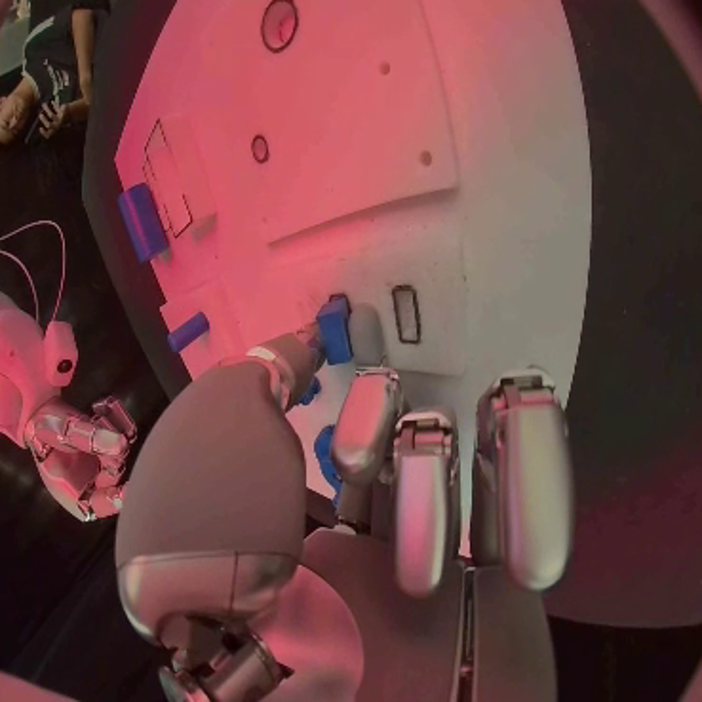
(1) How far away from the viewer does the spot at x=225, y=196 sit?
A) 68.8 cm
B) 41.6 cm
C) 25.2 cm
D) 15.2 cm
Solution: D) 15.2 cm
(2) As seen in the photo, which lies farther from the camera: the spot at x=440, y=394 or the spot at x=518, y=288?
A) the spot at x=440, y=394
B) the spot at x=518, y=288
Solution: A) the spot at x=440, y=394
(3) Please compare the spot at x=139, y=250 and the spot at x=214, y=113 and say which is nearer to the camera.
A) the spot at x=139, y=250
B) the spot at x=214, y=113
Solution: B) the spot at x=214, y=113
(4) How far is it from the spot at x=440, y=394 over to the spot at x=518, y=288?
A) 18.1 cm
B) 10.7 cm
C) 30.7 cm
D) 6.3 cm
Solution: D) 6.3 cm
